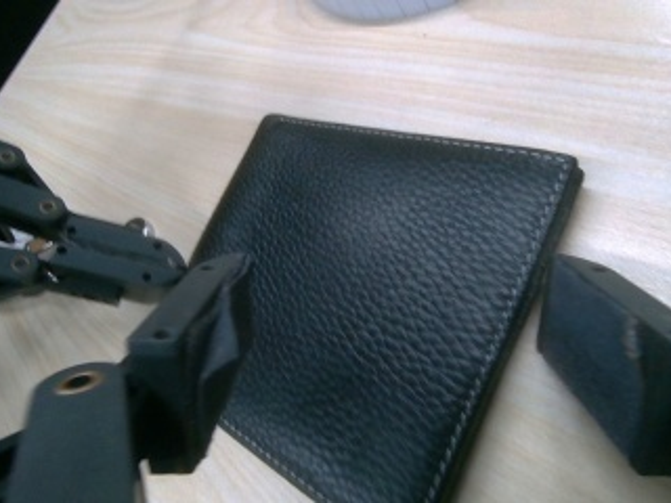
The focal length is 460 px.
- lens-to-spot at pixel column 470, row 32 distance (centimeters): 15.7
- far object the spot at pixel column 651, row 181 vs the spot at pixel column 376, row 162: spot at pixel column 376, row 162
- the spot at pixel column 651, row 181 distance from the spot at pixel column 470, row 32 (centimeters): 8.3
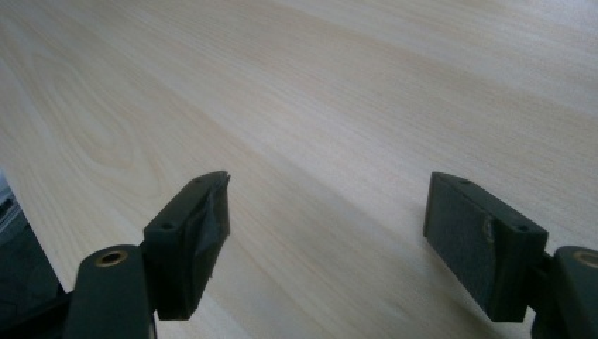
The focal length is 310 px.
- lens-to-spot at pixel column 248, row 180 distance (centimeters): 14.8
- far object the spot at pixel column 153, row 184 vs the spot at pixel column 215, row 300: spot at pixel column 153, row 184
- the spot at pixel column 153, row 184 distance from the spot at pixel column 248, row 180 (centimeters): 5.6
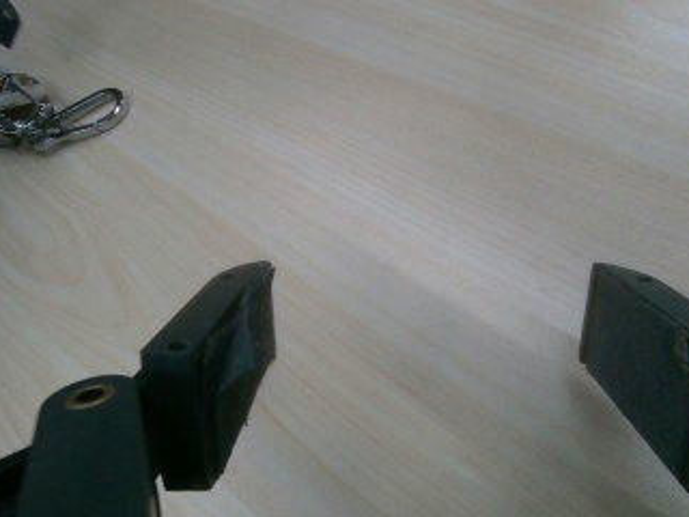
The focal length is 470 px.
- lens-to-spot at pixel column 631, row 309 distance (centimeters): 7.7
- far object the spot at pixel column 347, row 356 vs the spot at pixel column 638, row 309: spot at pixel column 347, row 356
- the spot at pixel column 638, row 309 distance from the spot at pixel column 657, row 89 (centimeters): 10.2
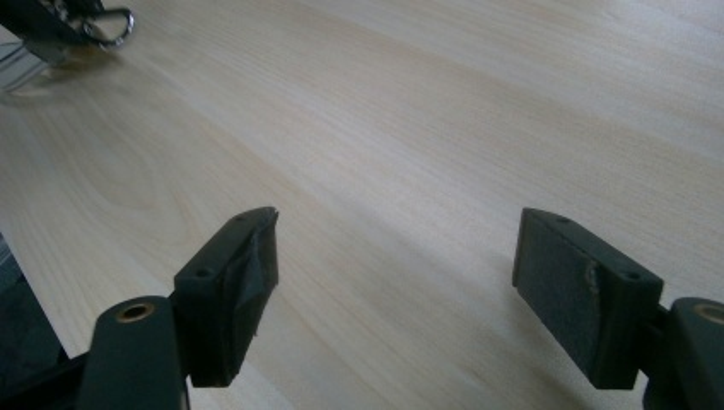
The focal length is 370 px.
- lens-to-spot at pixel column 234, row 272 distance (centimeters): 7.3
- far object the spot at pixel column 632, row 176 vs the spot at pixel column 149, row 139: spot at pixel column 149, row 139
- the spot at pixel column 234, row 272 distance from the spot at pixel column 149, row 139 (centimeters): 15.7
